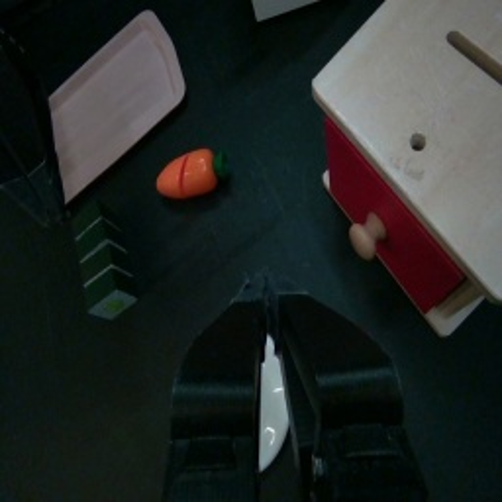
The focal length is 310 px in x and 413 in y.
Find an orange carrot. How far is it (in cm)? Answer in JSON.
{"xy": [189, 173], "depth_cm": 33.2}
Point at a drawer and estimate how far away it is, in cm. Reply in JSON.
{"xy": [422, 138], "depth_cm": 18.3}
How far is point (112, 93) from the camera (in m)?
0.444
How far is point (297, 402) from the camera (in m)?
0.108
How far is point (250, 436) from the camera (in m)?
0.071
